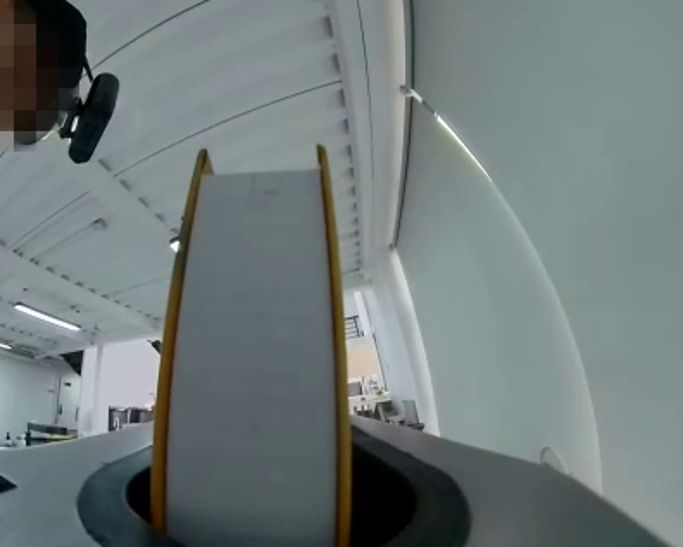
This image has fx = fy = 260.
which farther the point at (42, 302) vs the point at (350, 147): the point at (42, 302)
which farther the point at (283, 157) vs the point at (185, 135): the point at (283, 157)
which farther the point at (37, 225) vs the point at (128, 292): the point at (128, 292)
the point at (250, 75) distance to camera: 129cm
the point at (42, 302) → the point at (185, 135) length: 398cm
